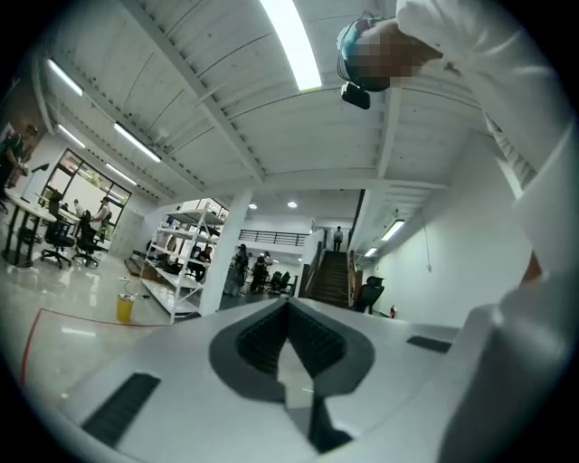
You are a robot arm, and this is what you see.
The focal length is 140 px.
What depth would a depth sensor at the camera report for the spot at (194,300)? (Unit: meters) Roughly is fine. Return JSON.
Answer:
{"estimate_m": 2.3}
What depth would a depth sensor at the camera report for the spot at (410,219)? (Unit: meters) Roughly is fine. Return JSON.
Answer:
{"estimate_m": 2.7}
What depth would a depth sensor at the camera report for the spot at (374,197)? (Unit: meters) Roughly is fine. Return JSON.
Answer:
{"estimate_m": 2.1}
What depth would a depth sensor at the camera report for the spot at (176,292)? (Unit: meters) Roughly is fine. Return JSON.
Answer:
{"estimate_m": 1.5}
What depth would a depth sensor at the camera report for the spot at (179,199)? (Unit: meters) Roughly is fine. Return JSON.
Answer:
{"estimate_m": 3.4}
What depth would a depth sensor at the camera report for the spot at (193,136)? (Unit: meters) Roughly is fine. Return JSON.
Answer:
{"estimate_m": 1.7}
Depth reading at the spot at (289,177)? (Unit: meters) Roughly is fine. Return JSON.
Answer:
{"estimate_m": 2.2}
